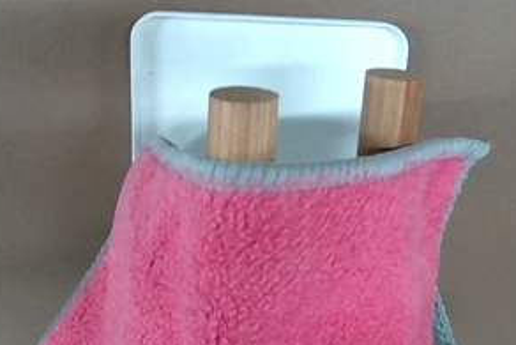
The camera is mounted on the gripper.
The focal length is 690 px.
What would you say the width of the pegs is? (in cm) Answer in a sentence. I'd estimate 1.5 cm.
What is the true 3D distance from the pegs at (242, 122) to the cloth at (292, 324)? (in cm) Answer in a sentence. I'd say 5.1 cm.
